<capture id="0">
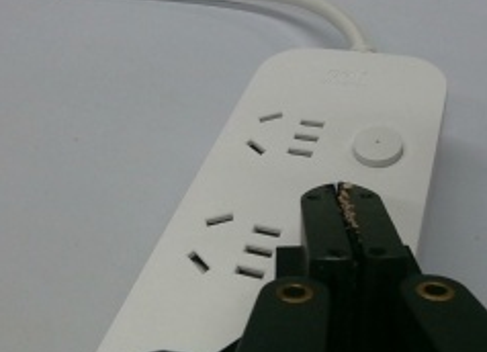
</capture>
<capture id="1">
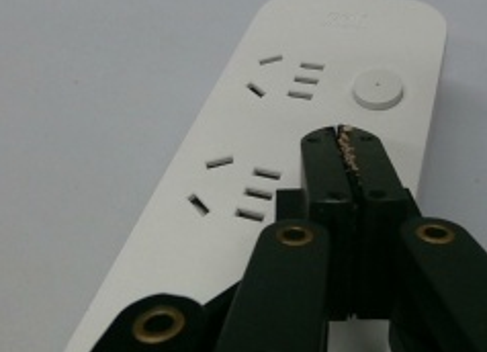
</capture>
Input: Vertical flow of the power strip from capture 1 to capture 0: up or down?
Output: Down.
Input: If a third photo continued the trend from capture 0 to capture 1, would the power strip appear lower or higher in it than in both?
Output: Higher.
